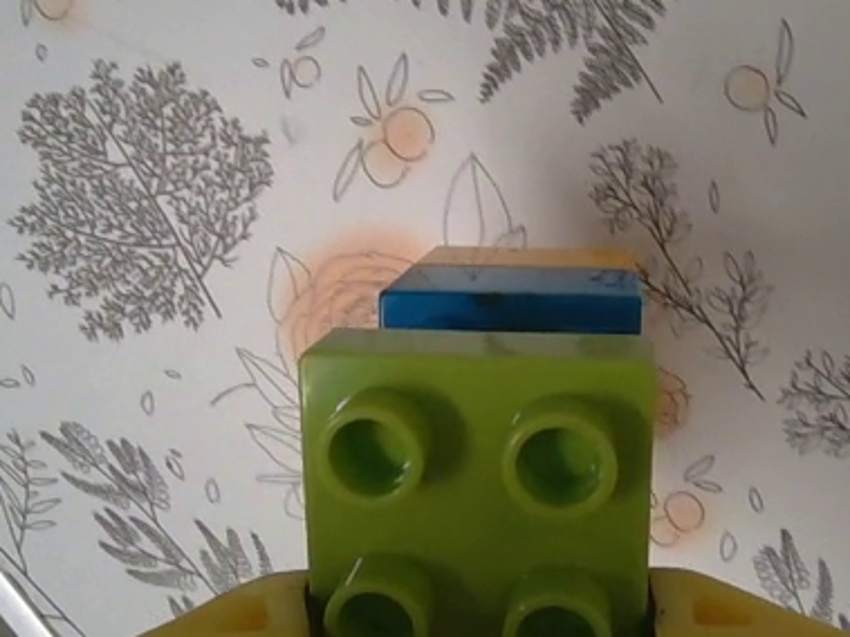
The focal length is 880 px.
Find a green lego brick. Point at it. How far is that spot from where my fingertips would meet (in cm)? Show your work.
Where the fingertips would meet: at (479, 620), depth ≈ 9.3 cm
Green lego brick: at (478, 460), depth ≈ 8.0 cm
Forward = object depth - fingertip depth = 8.0 - 9.3 = -1.3 cm
Right of the fingertips ≈ 0.0 cm
Down from the fingertips ≈ -2.0 cm
Total distance = √(forward² + right² + down²) = √((-1.3)² + 0.0² + (-2.0)²) = 2.4 cm
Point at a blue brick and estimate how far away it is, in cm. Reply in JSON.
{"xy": [433, 297], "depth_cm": 10.6}
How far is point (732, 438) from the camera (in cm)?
18.0
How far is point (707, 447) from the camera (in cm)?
18.2
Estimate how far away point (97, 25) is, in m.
0.18
